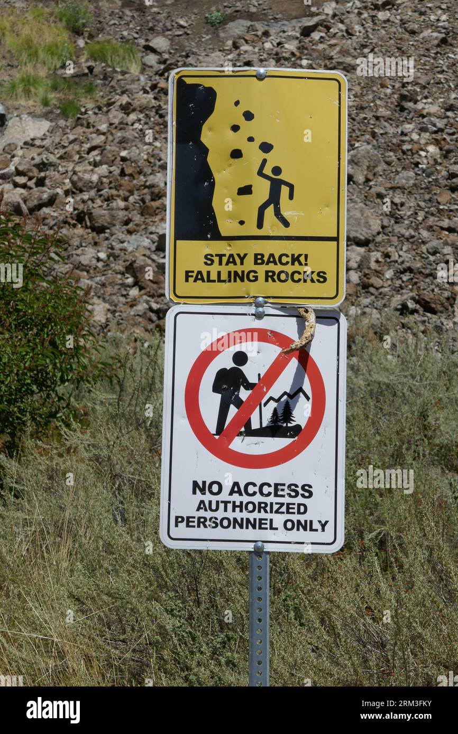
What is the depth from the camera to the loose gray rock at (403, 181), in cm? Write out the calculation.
Edges: (394, 180), (415, 180)
Real size across the line of sight ≈ 31.6 cm
Size in the image = 415 − 394 = 21 px
Focal length ≈ 690 px
Distance from the camera = focal length × real size / size in the image = 690 × 31.6 / 21 = 1038.3 cm
